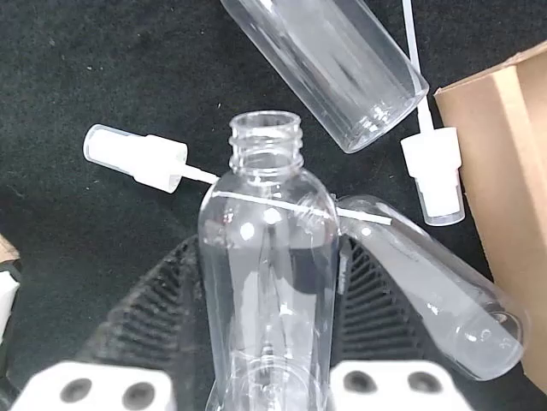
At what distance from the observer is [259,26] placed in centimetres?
14.9

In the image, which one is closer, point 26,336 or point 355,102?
point 355,102

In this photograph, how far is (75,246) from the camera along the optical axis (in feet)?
0.624

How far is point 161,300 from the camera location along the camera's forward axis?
0.100 m

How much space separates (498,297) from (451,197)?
0.047 metres

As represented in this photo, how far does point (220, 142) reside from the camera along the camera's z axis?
18.3 cm

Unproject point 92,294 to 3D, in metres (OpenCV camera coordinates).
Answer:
(-0.087, 0.047, 0.193)

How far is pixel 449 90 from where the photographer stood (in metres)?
0.160

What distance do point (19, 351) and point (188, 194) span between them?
11.9 centimetres

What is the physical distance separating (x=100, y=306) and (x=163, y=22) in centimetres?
13.9

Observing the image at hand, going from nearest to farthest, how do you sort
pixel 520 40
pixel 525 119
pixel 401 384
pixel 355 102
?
pixel 401 384, pixel 525 119, pixel 355 102, pixel 520 40

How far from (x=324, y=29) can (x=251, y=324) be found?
0.108m

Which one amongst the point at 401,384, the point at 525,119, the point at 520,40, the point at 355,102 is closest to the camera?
the point at 401,384

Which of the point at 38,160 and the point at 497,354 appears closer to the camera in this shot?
the point at 497,354

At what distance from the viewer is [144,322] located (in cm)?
9.3

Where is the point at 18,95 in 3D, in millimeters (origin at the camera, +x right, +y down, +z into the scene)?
(-116, -49, 181)

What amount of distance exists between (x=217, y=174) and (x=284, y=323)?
0.091 m

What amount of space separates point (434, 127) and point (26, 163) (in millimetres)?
191

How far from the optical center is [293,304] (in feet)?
0.373

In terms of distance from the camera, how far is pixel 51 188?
0.612 ft

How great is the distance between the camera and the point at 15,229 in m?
0.189

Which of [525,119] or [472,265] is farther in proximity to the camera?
[472,265]

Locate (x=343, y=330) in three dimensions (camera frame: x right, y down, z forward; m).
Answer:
(0.018, 0.031, 0.092)
